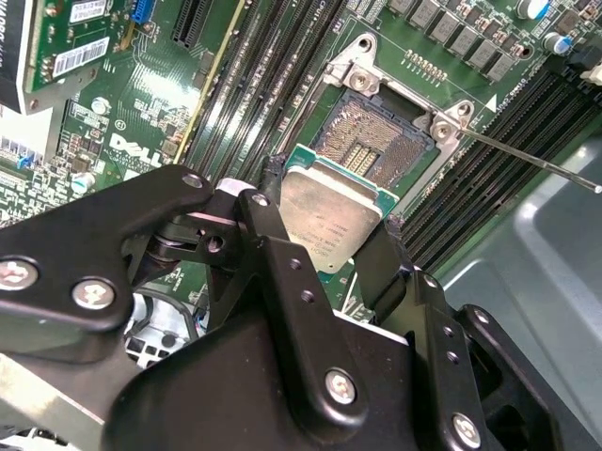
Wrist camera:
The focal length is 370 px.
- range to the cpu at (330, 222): 0.148 m
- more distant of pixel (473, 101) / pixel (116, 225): pixel (473, 101)
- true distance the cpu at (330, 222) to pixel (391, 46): 0.080 m
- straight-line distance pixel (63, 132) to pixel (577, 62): 0.229 m
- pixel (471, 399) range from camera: 0.076 m
